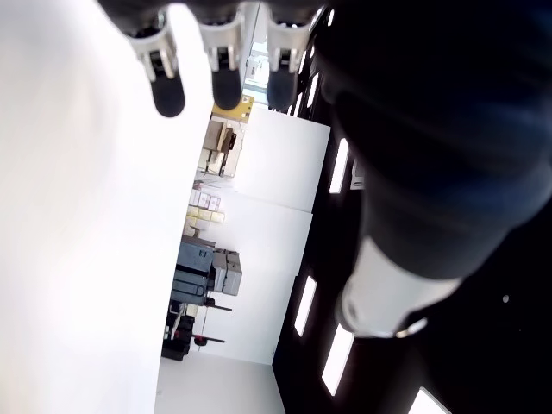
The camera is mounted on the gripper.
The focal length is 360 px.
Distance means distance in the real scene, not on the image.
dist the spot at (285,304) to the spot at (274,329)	1.1ft
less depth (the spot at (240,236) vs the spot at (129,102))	the spot at (129,102)
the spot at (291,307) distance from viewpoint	13.2ft
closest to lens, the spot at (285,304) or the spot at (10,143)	the spot at (10,143)
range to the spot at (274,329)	13.4ft
